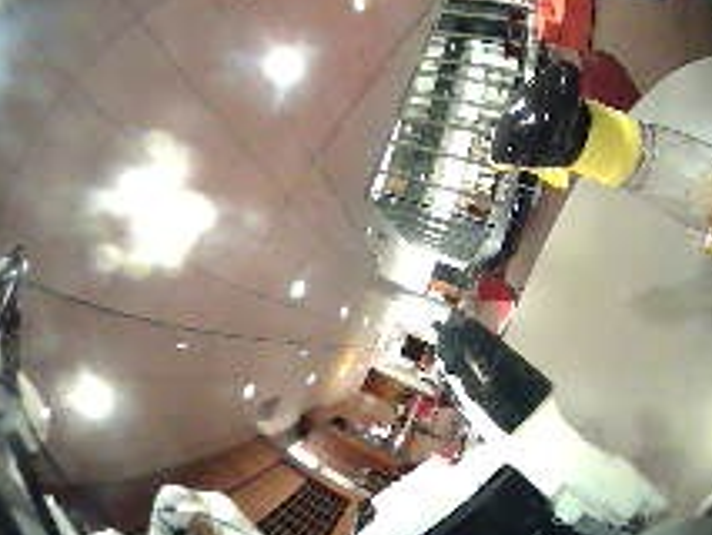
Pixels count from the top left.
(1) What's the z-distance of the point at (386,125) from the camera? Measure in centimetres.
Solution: 400.6 cm
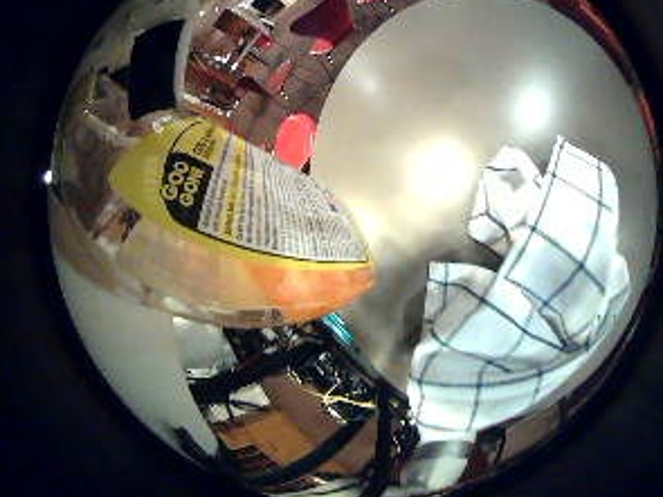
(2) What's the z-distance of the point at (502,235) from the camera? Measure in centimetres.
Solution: 11.4 cm
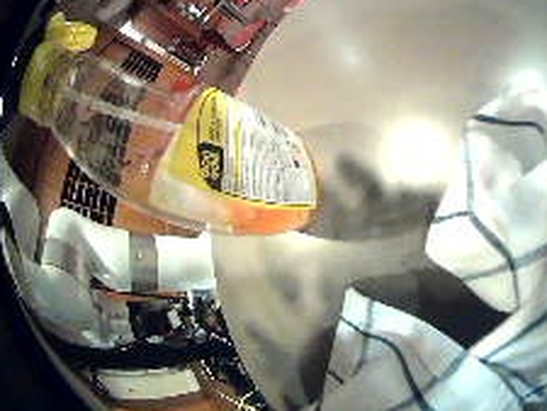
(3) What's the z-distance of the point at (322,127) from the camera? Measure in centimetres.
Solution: 14.4 cm
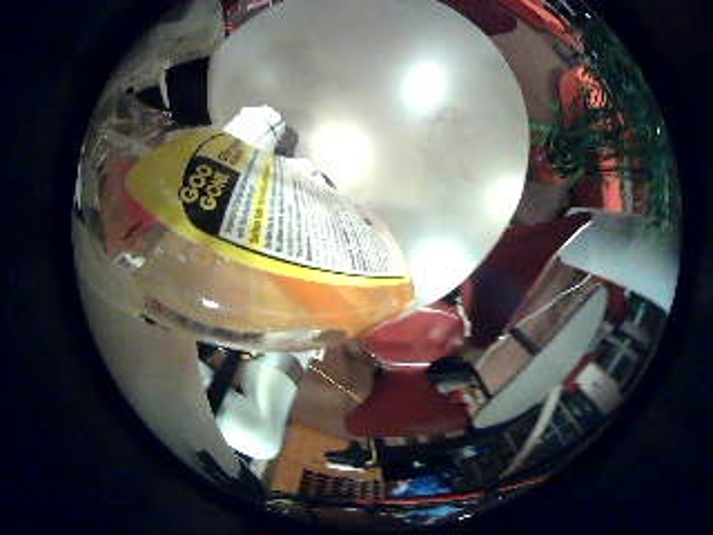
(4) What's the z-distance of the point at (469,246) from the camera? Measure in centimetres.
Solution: 26.0 cm
